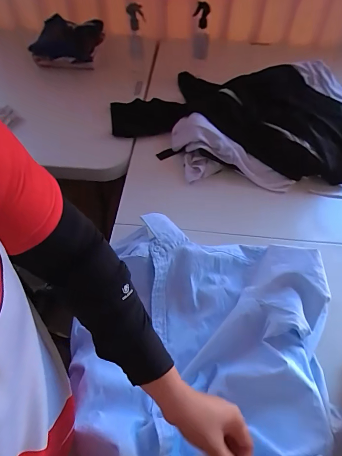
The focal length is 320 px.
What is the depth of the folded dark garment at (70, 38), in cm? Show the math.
Opposite edges: (28, 49), (103, 23)
Actual span ≈ 27.4 cm
Apparent span = √((103 − 28)² + (49 − 23)²) = 79 px
Distance from the camera = focal length × actual span / apparent span = 320 × 27.4 / 79 = 111.0 cm
